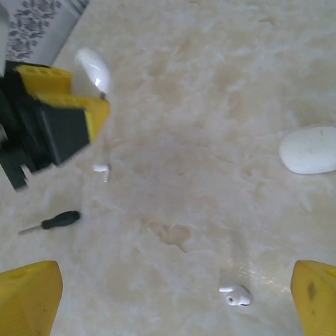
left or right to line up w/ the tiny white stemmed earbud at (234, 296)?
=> right
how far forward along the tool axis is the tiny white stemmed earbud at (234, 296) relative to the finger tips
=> 0.104 metres
